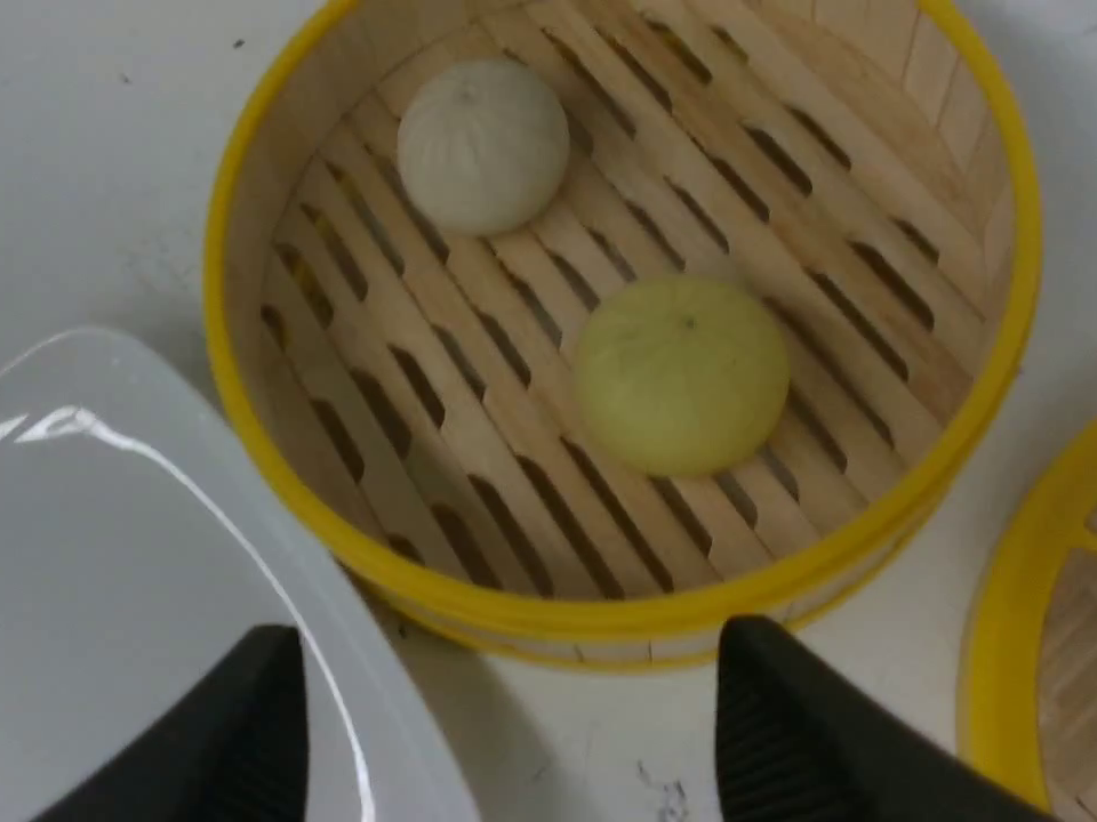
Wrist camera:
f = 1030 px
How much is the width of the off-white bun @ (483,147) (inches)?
2.1 in
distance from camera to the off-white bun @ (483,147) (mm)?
301 mm
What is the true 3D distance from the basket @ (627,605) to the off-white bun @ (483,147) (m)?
0.142 m
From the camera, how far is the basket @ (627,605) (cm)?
23.6 cm
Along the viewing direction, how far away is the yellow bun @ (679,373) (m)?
0.263 m
